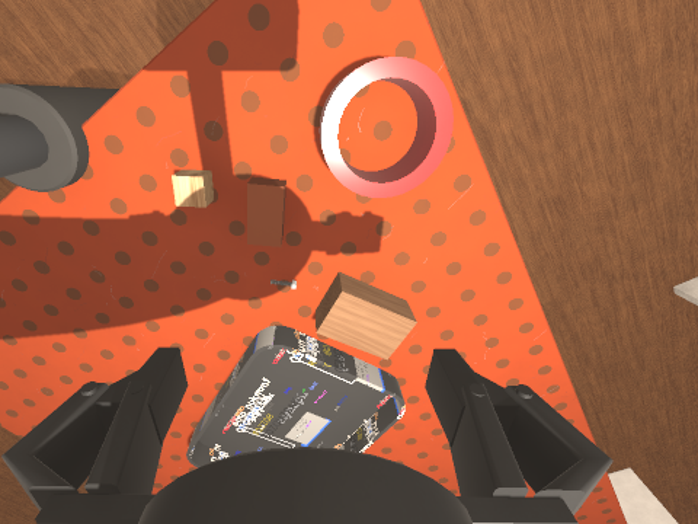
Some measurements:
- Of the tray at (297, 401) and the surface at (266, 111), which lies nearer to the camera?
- The surface at (266, 111)
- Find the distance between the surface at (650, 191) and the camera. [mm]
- 1398 mm
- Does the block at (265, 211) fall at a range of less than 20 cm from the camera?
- No
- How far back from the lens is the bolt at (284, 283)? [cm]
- 34.8 cm
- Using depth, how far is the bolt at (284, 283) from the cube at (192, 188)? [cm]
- 13.9 cm
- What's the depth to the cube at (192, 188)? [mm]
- 267 mm
